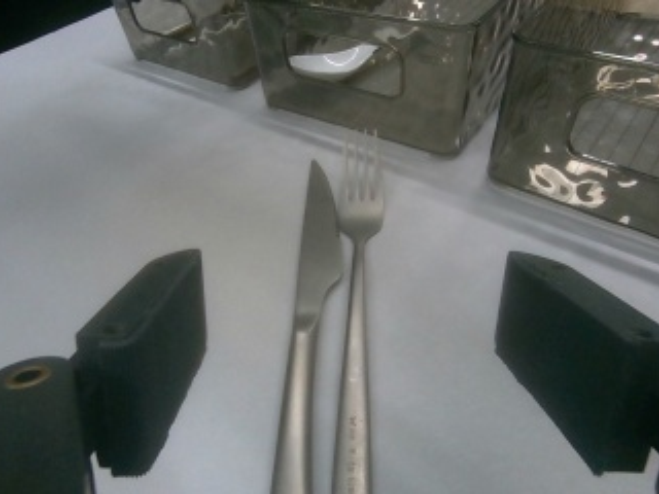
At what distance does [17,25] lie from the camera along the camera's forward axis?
0.58m

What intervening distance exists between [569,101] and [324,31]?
0.440 feet

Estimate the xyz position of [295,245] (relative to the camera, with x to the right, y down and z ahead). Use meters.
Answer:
(-0.018, -0.001, 0.230)

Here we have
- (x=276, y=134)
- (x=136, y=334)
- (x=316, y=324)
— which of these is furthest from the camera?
(x=276, y=134)

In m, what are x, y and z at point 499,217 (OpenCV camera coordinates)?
(0.086, -0.015, 0.231)

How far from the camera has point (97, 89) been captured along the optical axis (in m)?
0.38

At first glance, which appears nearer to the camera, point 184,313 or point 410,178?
point 184,313

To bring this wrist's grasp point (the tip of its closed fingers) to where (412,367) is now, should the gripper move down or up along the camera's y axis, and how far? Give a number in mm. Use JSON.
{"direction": "down", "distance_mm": 41}

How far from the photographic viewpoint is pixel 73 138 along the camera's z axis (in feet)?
1.06

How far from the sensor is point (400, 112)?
0.854 ft

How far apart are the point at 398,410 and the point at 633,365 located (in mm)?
111

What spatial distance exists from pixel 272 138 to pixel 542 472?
0.777 feet

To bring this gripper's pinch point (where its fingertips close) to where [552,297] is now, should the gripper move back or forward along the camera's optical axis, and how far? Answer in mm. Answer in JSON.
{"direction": "back", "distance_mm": 28}

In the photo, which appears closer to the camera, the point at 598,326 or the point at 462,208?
the point at 598,326

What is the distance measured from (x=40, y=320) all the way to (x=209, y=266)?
85mm

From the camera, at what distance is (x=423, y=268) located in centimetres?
21.3

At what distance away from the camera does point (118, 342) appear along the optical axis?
6.2cm

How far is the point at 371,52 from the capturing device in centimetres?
24.7

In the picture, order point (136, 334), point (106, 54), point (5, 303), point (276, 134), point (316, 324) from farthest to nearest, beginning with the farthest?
1. point (106, 54)
2. point (276, 134)
3. point (5, 303)
4. point (316, 324)
5. point (136, 334)

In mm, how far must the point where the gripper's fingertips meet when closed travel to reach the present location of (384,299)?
93

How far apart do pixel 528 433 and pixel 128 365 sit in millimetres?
145

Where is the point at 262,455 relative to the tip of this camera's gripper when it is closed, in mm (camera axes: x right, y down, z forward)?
(-28, 69, 47)

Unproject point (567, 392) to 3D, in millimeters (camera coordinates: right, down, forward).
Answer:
(42, 26, 81)

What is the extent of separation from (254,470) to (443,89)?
0.20 meters

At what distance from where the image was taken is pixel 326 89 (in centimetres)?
28.3

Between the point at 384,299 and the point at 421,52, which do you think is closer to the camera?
the point at 384,299

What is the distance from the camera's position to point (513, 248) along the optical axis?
217 millimetres
